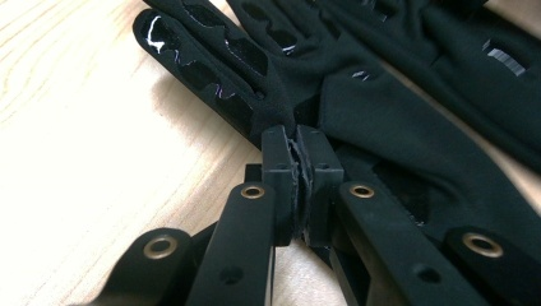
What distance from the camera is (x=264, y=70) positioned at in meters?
0.128

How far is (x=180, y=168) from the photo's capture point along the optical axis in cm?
11.4

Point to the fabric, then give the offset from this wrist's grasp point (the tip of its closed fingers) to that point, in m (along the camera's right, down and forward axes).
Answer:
(396,120), offset (0.060, -0.020, 0.042)

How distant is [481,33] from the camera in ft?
0.600

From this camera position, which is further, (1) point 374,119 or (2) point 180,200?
(1) point 374,119

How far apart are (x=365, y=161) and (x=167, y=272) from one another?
0.350 feet

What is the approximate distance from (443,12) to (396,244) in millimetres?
179

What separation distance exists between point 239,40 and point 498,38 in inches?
6.95

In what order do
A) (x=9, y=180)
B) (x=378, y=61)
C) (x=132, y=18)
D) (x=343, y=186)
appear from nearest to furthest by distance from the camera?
1. (x=343, y=186)
2. (x=9, y=180)
3. (x=132, y=18)
4. (x=378, y=61)

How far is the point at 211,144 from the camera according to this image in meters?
0.120

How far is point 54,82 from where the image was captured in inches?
4.55

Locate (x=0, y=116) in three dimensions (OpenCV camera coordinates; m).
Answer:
(-0.104, -0.014, 0.107)

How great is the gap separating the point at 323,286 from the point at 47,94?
13.7 cm

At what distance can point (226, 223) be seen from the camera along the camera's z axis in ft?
0.214

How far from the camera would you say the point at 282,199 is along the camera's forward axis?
85mm

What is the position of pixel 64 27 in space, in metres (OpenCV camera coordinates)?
(-0.094, -0.058, 0.125)

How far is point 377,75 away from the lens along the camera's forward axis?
160mm

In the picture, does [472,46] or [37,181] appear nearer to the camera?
[37,181]
